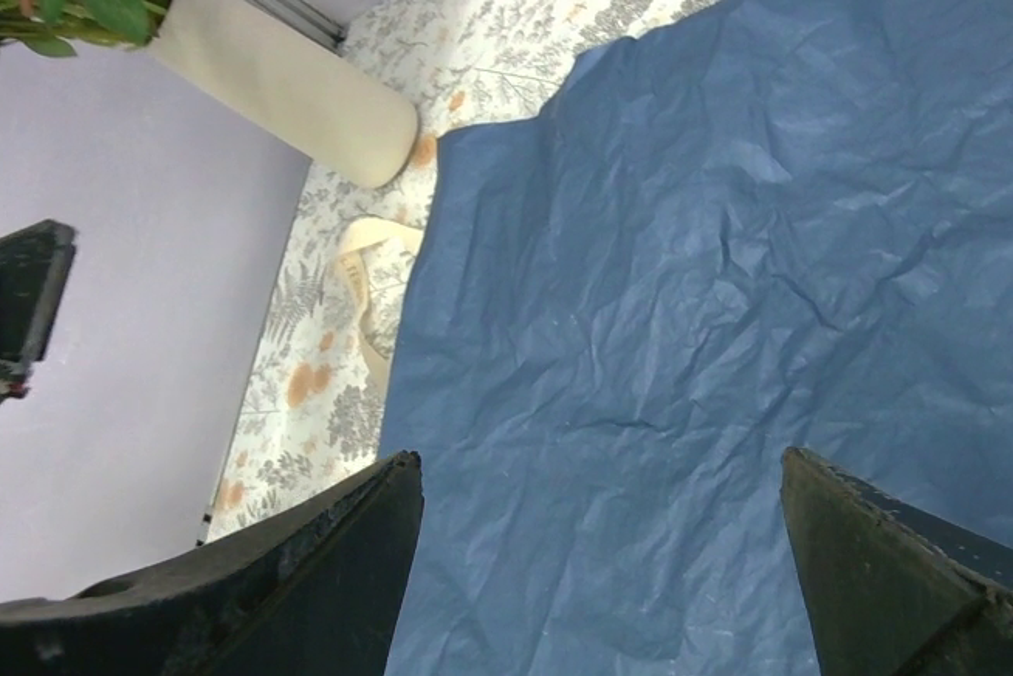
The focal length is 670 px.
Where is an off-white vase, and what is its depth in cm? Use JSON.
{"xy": [226, 45], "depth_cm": 51.9}
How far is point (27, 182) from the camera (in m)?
0.67
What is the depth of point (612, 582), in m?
0.38
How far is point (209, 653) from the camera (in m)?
0.07
